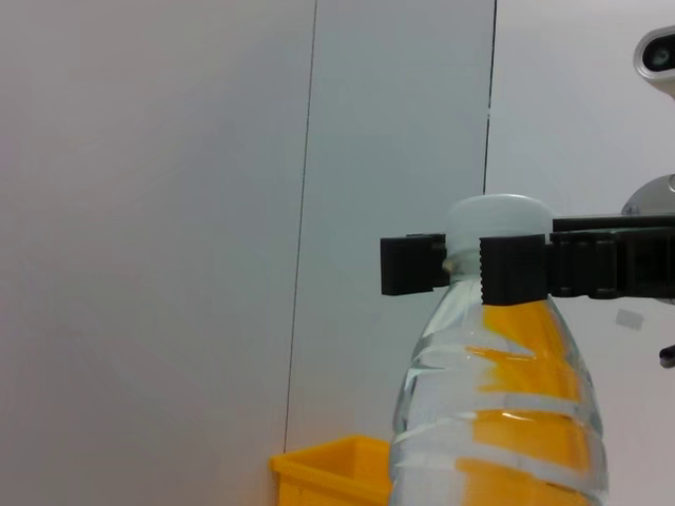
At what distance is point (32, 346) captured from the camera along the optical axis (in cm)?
39.6

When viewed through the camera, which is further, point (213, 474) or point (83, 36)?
point (213, 474)

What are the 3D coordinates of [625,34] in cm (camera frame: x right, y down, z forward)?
(38.3, -28.8, 84.0)

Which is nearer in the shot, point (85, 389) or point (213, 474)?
point (85, 389)

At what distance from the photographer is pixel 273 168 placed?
568 millimetres

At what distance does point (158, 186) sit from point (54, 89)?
9.6 cm

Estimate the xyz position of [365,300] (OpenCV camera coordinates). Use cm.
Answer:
(3.8, 4.8, 69.0)

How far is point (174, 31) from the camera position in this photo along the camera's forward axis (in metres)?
0.479

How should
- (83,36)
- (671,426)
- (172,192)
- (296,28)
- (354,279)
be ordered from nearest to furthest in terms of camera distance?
(83,36) < (172,192) < (296,28) < (354,279) < (671,426)

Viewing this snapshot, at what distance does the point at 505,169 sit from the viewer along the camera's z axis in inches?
35.94

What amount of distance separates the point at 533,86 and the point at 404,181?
0.289 meters

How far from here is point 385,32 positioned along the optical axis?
0.711 m

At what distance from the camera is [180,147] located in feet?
1.589

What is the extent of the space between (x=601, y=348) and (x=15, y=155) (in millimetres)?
716

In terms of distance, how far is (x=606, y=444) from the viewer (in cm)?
81.6

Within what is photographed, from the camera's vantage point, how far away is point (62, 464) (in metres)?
0.414

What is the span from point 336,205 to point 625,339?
16.97 inches
